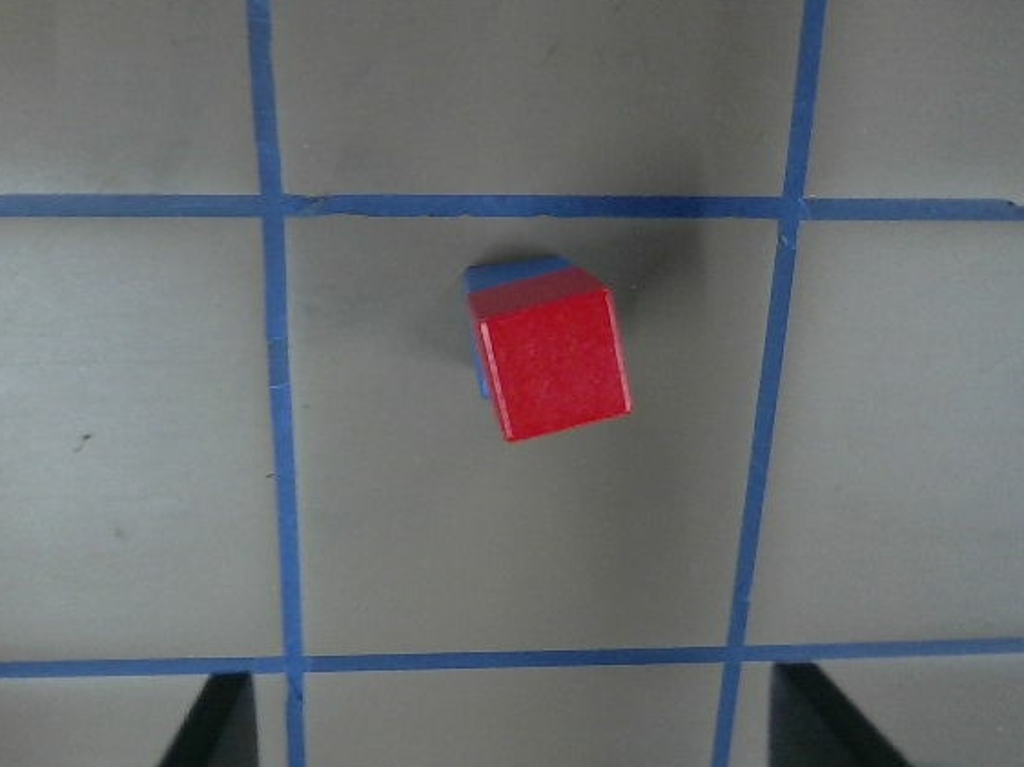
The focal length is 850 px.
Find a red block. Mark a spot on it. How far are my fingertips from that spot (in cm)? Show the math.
Where the fingertips would meet: pixel (506, 685), depth: about 16.0 cm
Red block: pixel (547, 330), depth: about 30.2 cm
Ahead = object depth - fingertip depth = 30.2 - 16.0 = 14.2 cm
Right of the fingertips: about 2.5 cm
Down from the fingertips: about -7.6 cm
Distance = sqrt(ahead^2 + right^2 + down^2) = sqrt(14.2^2 + 2.5^2 + (-7.6)^2) = 16.3 cm
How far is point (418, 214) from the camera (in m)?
0.383
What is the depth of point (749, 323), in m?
0.407
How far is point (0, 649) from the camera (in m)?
0.438
